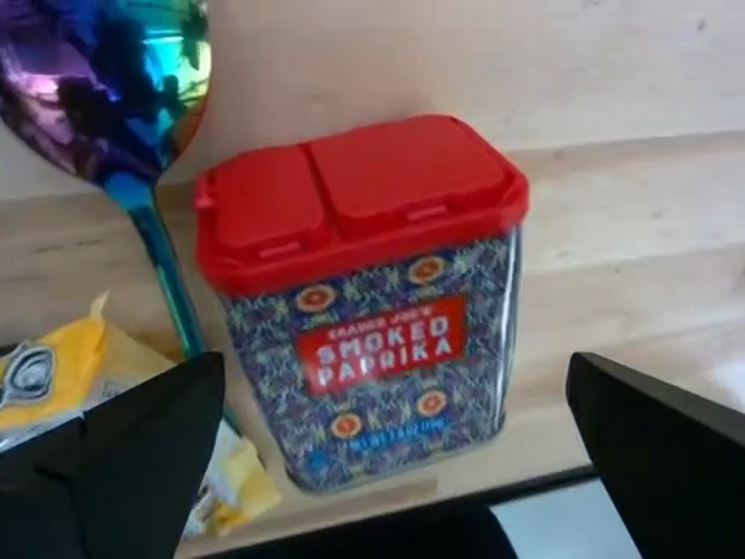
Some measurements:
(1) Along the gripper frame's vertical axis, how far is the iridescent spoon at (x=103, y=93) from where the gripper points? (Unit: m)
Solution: 0.057m up
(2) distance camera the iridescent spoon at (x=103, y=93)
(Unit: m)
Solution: 0.090m
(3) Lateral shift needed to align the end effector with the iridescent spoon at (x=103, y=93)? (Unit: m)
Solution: 0.055m to the left
